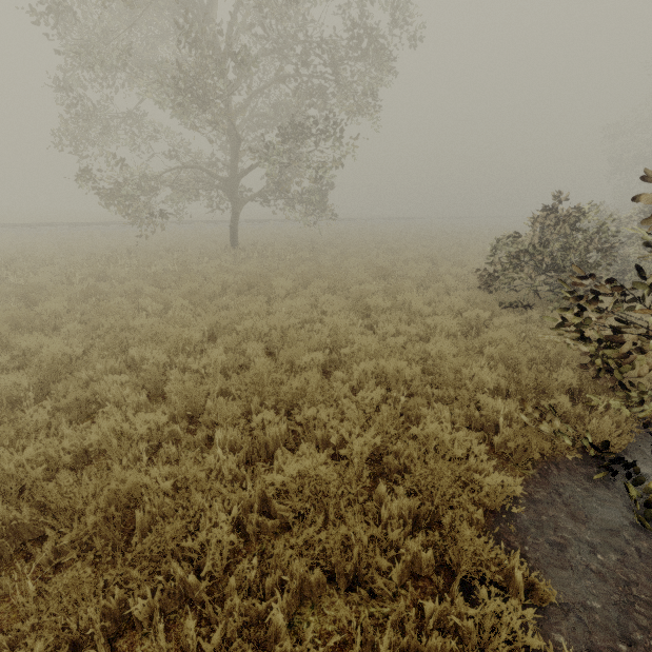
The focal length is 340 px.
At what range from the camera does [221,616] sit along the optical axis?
239cm

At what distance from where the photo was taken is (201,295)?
9736 millimetres

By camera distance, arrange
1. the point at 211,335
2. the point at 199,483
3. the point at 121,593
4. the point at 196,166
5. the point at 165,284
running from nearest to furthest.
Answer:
the point at 121,593, the point at 199,483, the point at 211,335, the point at 165,284, the point at 196,166

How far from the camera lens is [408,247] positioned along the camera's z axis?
19.2m

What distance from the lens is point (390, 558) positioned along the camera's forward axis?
2993mm

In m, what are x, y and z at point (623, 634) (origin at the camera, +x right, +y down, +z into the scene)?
(2.26, 2.35, 2.56)

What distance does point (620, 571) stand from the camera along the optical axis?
3.01 m

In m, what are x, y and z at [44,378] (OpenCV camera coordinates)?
(-4.45, 0.83, 5.27)

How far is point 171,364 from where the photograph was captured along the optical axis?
5849mm

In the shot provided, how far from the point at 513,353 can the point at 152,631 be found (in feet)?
20.1

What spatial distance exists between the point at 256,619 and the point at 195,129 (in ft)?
47.5

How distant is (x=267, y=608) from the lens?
251 cm

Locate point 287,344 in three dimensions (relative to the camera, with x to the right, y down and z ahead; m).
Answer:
(-0.75, 0.37, 6.44)

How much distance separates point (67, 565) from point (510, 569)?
12.3 ft

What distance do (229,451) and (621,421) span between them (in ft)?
17.0

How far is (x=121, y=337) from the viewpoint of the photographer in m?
6.23

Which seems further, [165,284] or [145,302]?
[165,284]

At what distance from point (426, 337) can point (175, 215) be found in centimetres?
1896

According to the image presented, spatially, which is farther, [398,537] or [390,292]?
[390,292]

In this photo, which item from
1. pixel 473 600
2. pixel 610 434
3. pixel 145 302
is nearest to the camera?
pixel 473 600

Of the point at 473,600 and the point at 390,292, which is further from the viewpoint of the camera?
the point at 390,292

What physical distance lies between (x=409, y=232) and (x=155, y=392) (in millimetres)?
27341

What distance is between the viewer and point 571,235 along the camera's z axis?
870 cm
